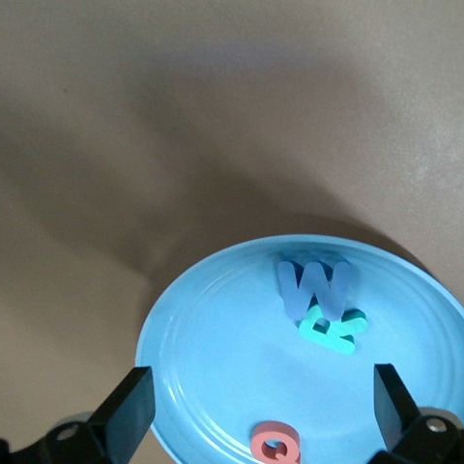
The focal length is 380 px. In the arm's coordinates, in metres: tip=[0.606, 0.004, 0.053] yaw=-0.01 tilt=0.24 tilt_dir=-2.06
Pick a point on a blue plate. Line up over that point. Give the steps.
Blue plate: pixel (234, 367)
Spot straight below the gripper: (279, 308)
Offset right in the image ≈ -0.030 m
Offset up in the image ≈ -0.043 m
Image right, in the arm's axes = (cos(yaw), sin(yaw)) = (cos(-0.01), sin(-0.01)) = (1.000, -0.010)
Image up, in the arm's axes = (-sin(yaw), cos(yaw)) = (0.010, 1.000)
Move = offset right × image right + offset up × image up = -0.030 × (1.000, -0.010) + (-0.043) × (0.010, 1.000) = (-0.030, -0.043) m
Target = tip + move = (0.606, 0.004) + (-0.030, -0.043) = (0.576, -0.039) m
Length of the move = √((-0.030)² + (-0.043)²) = 0.052 m
Already lined up (within 0.02 m)? 0.052 ≥ 0.02, so no
